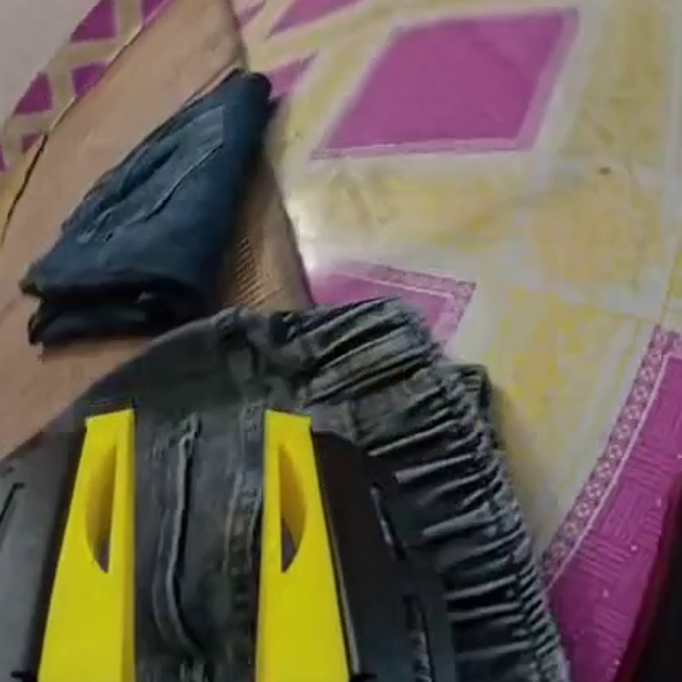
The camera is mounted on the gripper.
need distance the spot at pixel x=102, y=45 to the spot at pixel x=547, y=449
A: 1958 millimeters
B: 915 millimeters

A

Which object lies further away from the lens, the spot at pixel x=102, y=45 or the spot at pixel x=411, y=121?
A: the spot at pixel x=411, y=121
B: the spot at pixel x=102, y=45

B

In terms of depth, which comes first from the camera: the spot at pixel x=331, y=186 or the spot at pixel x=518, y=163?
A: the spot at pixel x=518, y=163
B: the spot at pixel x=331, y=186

A

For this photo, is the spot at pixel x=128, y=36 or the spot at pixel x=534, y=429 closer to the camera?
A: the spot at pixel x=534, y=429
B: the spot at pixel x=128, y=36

A

